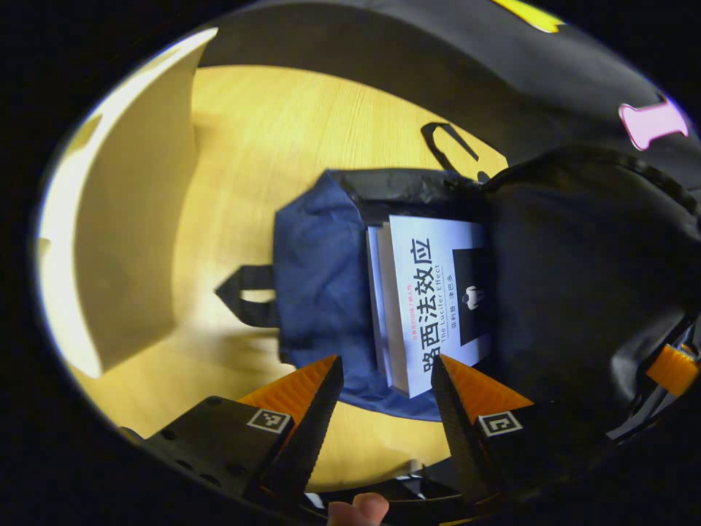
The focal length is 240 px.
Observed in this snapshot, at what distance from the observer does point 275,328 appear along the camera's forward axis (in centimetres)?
21.2

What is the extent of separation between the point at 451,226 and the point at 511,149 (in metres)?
0.441

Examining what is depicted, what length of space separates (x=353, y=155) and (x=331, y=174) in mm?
84

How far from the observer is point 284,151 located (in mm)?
235

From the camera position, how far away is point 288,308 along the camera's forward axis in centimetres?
19.8

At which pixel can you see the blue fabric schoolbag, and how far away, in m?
(320, 285), 0.202 m

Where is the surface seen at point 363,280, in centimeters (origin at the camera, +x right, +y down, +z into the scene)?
(1.2, 1.8, 21.3)

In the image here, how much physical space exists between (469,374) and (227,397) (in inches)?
9.32

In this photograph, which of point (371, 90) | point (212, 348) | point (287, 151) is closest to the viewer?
point (212, 348)

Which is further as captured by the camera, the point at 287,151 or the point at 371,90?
the point at 371,90

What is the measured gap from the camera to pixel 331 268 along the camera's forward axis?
0.204 m

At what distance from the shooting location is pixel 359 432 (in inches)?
7.88

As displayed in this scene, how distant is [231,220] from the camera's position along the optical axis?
0.684 ft

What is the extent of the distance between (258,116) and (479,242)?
0.315 meters

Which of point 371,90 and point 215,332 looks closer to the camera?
point 215,332

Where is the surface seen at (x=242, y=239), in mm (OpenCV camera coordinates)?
(-108, -26, 212)

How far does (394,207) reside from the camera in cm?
22.1

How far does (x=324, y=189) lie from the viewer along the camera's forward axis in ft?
0.679
